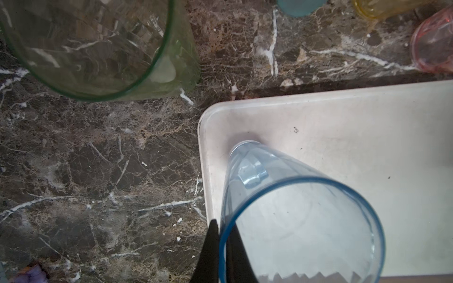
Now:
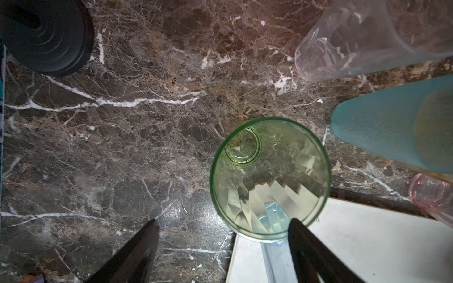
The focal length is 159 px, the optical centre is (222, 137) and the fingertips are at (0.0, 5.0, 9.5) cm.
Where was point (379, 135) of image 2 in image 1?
out of view
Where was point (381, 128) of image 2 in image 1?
out of view
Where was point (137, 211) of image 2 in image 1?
[97, 178]
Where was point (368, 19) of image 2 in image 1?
out of view
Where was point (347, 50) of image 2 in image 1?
out of view
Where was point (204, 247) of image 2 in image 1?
[177, 199]
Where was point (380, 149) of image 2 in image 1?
out of view
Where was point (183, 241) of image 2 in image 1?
[154, 198]
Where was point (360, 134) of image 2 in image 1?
out of view
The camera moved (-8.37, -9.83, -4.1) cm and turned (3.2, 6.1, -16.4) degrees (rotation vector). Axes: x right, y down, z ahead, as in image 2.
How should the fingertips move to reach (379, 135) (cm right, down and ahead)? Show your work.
Same point in image 1: out of view, so can't triangulate
Depth by eye: about 16.1 cm
Right of the camera = (x - centre x) * depth / focal length = (379 - 222) * 16.1 / 159 = 15.9 cm
Down from the camera = (y - centre y) * depth / focal length = (135 - 137) * 16.1 / 159 = -0.2 cm
From the fingertips = (right, down, depth) - fingertips = (15.9, -0.2, 16.1) - (0.0, 5.0, 9.5) = (15.9, -5.2, 6.6) cm
Between the fingers? no
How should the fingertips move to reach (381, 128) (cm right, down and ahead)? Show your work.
Same point in image 1: out of view, so can't triangulate
Depth by eye: about 15.6 cm
Right of the camera = (x - centre x) * depth / focal length = (381 - 222) * 15.6 / 159 = 15.6 cm
Down from the camera = (y - centre y) * depth / focal length = (128 - 137) * 15.6 / 159 = -0.9 cm
From the fingertips = (right, down, depth) - fingertips = (15.6, -0.9, 15.6) - (0.0, 5.0, 9.5) = (15.6, -5.9, 6.1) cm
Between the fingers? no
